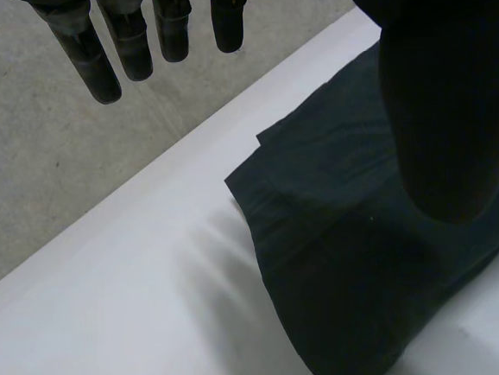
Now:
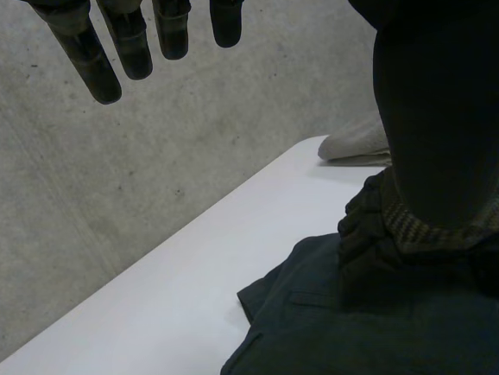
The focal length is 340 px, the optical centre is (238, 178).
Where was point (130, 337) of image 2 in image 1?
[196, 172]
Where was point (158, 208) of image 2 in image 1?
[218, 68]
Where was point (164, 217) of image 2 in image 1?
[225, 78]
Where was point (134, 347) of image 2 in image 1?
[200, 177]
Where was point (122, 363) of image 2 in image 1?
[189, 190]
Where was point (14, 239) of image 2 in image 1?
[79, 98]
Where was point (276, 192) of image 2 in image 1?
[350, 35]
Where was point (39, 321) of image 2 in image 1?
[115, 178]
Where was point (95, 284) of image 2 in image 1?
[162, 146]
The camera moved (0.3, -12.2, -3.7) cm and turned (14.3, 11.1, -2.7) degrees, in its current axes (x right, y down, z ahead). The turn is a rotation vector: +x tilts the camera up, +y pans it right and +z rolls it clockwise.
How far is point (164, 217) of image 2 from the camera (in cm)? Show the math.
Same point in image 1: (225, 78)
Lens distortion: small
With the camera's turn undone = (225, 78) rotated by (-14.3, -11.1, 2.7) degrees = (162, 162)
Shift in y = 162 − 217 = -55 px
Pixels from centre = 162 − 178 = -16 px
Depth = (focal length × move down − pixels from centre × move ahead) / shift = (340 × (-12.2) − (-16) × (-3.7)) / (-55) = (-4148 − 59.2) / (-55) = -4207.2 / (-55) = 76.5 cm
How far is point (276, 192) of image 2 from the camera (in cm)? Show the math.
Same point in image 1: (350, 35)
Lens distortion: small
With the camera's turn undone = (350, 35) rotated by (-14.3, -11.1, 2.7) degrees = (279, 134)
Shift in y = 134 − 192 = -58 px
Pixels from centre = 134 − 178 = -44 px
Depth = (focal length × move down − pixels from centre × move ahead) / shift = (340 × (-12.2) − (-44) × (-3.7)) / (-58) = (-4148 − 162.8) / (-58) = -4310.8 / (-58) = 74.3 cm
